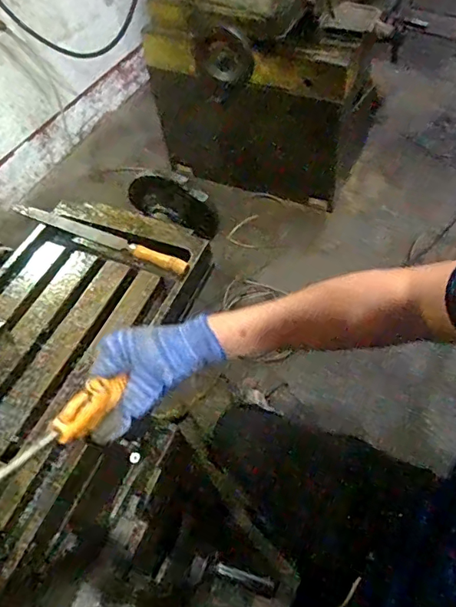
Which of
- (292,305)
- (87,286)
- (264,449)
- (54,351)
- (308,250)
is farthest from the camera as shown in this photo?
(308,250)

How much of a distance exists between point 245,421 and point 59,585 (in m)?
0.282

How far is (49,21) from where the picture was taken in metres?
1.764

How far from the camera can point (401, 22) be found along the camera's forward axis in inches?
50.34

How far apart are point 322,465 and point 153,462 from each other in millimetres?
232

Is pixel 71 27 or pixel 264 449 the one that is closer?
pixel 264 449

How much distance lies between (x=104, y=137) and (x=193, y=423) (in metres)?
1.856

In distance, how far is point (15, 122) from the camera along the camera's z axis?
5.982 feet

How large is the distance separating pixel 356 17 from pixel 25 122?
1.313 m

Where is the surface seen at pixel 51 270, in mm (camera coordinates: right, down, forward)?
(-227, -46, 633)

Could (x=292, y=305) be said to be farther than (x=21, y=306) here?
No

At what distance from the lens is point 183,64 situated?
5.043ft

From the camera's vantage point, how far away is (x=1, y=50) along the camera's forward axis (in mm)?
1630

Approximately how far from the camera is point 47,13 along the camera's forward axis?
1735mm

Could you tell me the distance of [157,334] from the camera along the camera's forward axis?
1.393 feet

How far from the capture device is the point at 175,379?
0.412 meters

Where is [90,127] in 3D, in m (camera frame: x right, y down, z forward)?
(-0.629, -0.823, 2.160)

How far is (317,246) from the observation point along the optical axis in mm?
1853

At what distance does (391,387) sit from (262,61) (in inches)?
40.05

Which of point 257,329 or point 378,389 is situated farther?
point 378,389

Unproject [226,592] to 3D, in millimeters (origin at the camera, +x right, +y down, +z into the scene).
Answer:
(2, 352, 614)

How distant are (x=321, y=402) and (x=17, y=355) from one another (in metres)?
0.401

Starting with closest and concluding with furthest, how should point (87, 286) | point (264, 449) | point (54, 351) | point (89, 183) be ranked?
point (54, 351)
point (87, 286)
point (264, 449)
point (89, 183)
